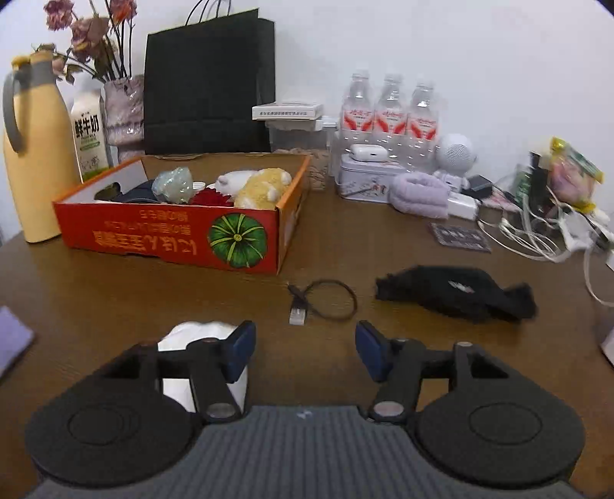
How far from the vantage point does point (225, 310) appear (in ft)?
0.755

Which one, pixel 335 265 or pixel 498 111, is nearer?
pixel 335 265

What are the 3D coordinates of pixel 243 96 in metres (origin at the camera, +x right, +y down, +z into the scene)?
(-0.105, -0.261, 0.404)

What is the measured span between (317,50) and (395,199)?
32.6 centimetres

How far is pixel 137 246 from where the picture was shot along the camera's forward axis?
0.274 m

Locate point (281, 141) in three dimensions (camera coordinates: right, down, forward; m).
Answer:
(-0.044, -0.188, 0.438)

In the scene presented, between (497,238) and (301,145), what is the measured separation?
0.342 metres

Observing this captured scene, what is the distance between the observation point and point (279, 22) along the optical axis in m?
0.411

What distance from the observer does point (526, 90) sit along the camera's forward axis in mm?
384

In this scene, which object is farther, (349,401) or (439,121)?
(439,121)

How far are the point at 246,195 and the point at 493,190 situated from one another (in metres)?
0.480

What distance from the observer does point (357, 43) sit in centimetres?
41.9

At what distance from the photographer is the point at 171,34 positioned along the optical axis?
357mm

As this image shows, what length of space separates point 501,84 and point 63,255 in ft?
2.640

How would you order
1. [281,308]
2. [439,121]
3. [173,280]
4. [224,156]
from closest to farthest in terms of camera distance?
[281,308] < [173,280] < [224,156] < [439,121]

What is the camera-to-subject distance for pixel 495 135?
455 millimetres

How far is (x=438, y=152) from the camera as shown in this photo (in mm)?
466

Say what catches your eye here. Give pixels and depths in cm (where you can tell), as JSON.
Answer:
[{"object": "lilac towel roll", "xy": [420, 194], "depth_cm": 38.8}, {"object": "black cloth", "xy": [457, 294], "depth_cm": 21.6}, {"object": "red cardboard box", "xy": [169, 238], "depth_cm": 26.2}, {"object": "white crumpled packet", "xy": [203, 334]}, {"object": "short black USB cable", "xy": [322, 299]}]
